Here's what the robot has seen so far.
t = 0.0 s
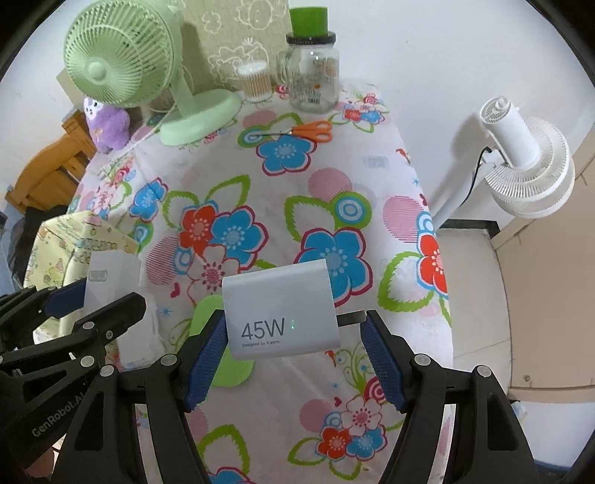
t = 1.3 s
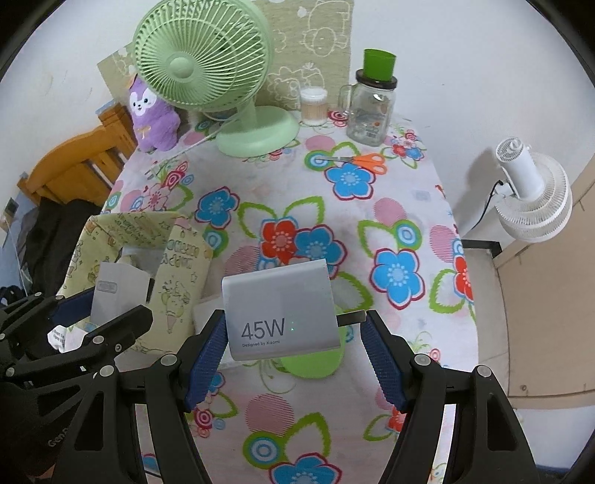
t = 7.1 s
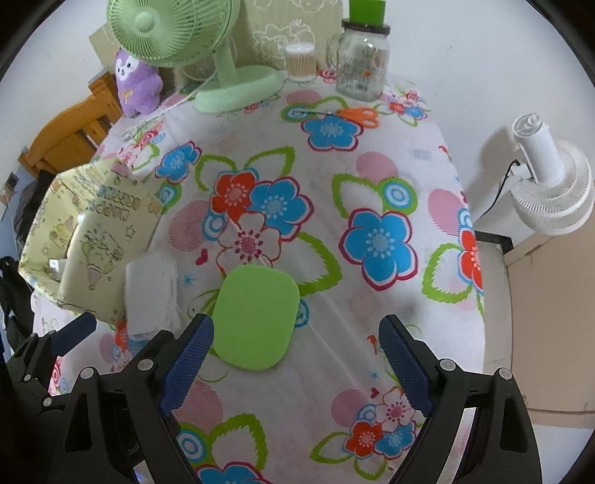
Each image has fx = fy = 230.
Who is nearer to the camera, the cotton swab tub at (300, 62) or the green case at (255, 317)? The green case.
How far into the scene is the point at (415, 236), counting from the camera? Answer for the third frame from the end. Around 9.2 inches.
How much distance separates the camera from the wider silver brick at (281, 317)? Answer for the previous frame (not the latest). Around 4.2 inches.
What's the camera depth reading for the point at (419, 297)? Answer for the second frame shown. Around 10.4 inches.
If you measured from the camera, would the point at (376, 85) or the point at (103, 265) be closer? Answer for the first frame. The point at (103, 265).
